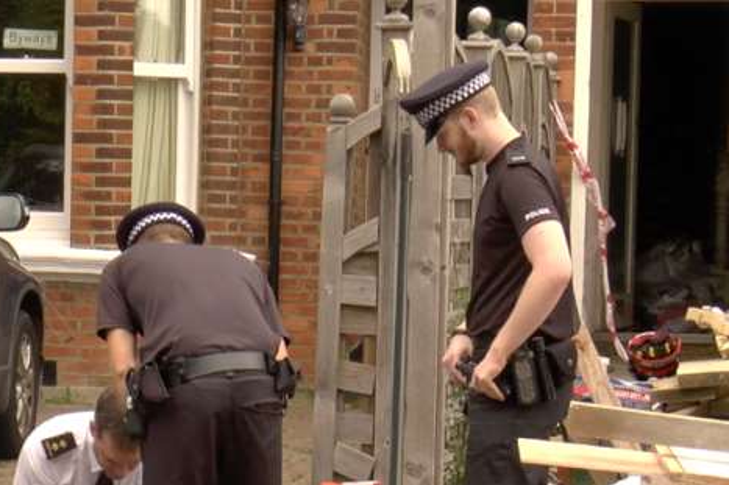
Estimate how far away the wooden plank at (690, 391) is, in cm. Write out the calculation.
Endpoints: (652, 393), (728, 387)
Physical span ≈ 28.0 cm
Span in the image = √((728 − 652)² + (393 − 387)²) = 76 px
Focal length ≈ 2370 px
Depth = focal length × physical span / span in the image = 2370 × 28.0 / 76 = 873.2 cm
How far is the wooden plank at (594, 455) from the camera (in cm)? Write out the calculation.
Endpoints: (518, 450), (664, 464)
Physical span ≈ 37.0 cm
Span in the image = √((664 − 518)² + (464 − 450)²) = 147 px
Depth = focal length × physical span / span in the image = 2370 × 37.0 / 147 = 596.5 cm
